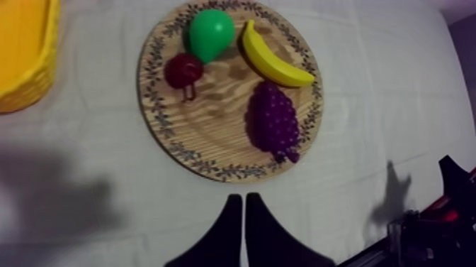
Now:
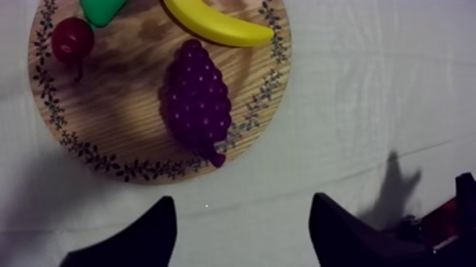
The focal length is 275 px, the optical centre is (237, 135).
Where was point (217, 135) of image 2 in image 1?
[294, 141]
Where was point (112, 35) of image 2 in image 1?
[209, 73]
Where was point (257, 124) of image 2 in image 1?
[309, 138]
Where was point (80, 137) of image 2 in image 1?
[186, 146]
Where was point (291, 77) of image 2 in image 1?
[324, 108]
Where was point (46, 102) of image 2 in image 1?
[156, 116]
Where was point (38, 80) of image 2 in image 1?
[149, 98]
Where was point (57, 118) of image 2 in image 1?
[166, 130]
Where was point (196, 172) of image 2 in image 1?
[273, 172]
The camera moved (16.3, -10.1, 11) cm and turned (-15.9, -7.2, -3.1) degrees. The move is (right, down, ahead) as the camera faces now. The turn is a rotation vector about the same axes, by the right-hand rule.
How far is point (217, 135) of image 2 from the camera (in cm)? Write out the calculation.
Match in image 1: (294, 141)
Lens distortion: small
With the camera's turn undone = (294, 141) rotated by (15.9, 7.2, 3.1) degrees = (336, 66)
Shift in x = 336 - 217 = 119 px
Pixels from centre = 336 - 237 = 99 px
Depth = (focal length · move right - pixels from centre · move ahead) / shift = (275 · 16.3 - 99 · 11) / 119 = (4482.5 - 1089) / 119 = 3393.5 / 119 = 28.5 cm
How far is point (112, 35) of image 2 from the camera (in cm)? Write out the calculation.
Match in image 1: (209, 73)
Lens distortion: too large to triangulate
Estimated depth ≈ 28.4 cm
